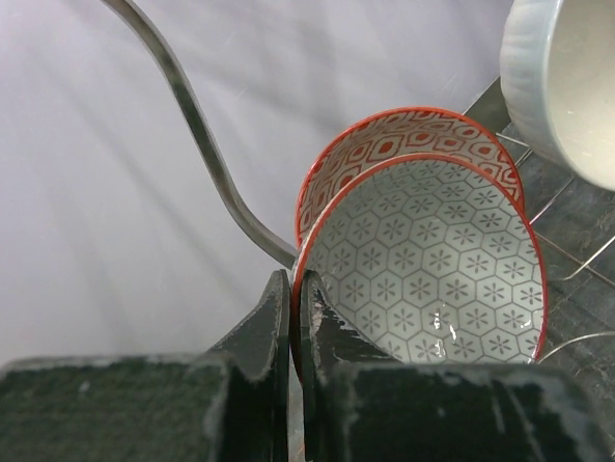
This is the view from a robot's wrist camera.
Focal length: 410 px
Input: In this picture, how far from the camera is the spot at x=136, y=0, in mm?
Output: 258 mm
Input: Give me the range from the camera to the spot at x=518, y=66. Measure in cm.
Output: 15.4 cm
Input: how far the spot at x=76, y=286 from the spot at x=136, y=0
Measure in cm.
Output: 23.5 cm
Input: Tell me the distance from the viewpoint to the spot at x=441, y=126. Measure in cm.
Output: 20.2 cm
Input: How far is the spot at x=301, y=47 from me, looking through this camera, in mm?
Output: 287 mm
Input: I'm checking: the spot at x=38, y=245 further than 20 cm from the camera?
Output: yep
